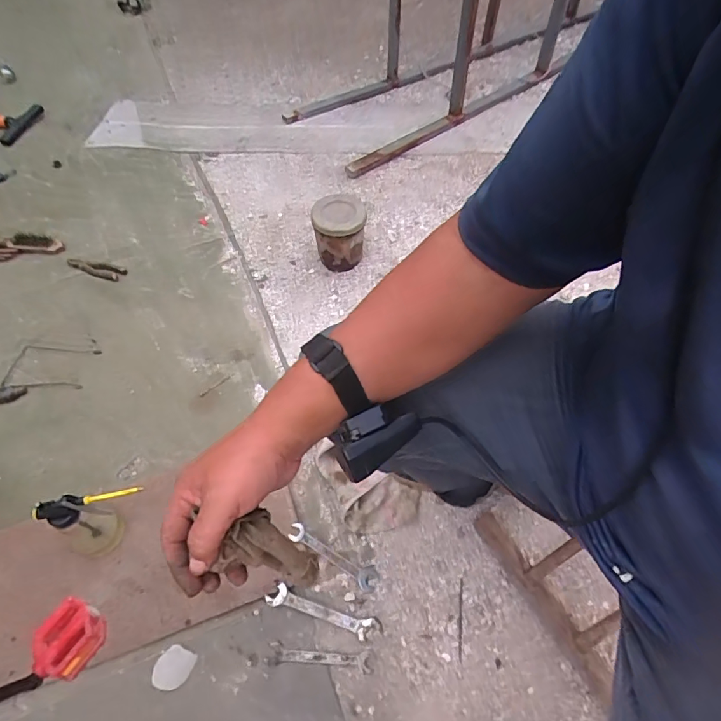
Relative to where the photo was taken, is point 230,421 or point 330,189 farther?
point 330,189

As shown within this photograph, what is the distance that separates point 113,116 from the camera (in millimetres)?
1617

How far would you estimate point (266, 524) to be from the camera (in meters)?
0.38

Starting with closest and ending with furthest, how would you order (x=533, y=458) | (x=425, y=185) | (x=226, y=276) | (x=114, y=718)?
(x=533, y=458) < (x=114, y=718) < (x=226, y=276) < (x=425, y=185)

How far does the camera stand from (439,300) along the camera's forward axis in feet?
1.14

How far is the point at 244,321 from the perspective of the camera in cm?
107.4

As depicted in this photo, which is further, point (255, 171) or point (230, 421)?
point (255, 171)

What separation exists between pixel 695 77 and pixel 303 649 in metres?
0.76

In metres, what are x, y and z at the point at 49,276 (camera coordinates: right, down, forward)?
(-0.753, -0.203, 1.132)

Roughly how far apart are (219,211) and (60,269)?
0.42 meters

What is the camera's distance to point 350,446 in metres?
0.37

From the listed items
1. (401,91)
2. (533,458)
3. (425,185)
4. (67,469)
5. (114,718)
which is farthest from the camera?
(401,91)

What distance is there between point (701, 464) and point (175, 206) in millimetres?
1400

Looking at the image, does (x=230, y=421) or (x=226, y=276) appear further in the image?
(x=226, y=276)

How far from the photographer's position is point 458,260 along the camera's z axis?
0.34m

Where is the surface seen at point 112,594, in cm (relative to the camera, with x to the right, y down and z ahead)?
(-38.2, 36.0, 71.8)

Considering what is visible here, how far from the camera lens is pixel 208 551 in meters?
0.33

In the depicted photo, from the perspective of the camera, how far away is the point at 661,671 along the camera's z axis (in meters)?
0.31

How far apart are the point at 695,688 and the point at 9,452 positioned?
1046mm

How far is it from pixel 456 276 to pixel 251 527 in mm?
248

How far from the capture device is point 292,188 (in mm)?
1334

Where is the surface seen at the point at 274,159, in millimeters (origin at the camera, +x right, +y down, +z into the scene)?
(-257, -602, 1403)

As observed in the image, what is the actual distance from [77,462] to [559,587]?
2.823 ft
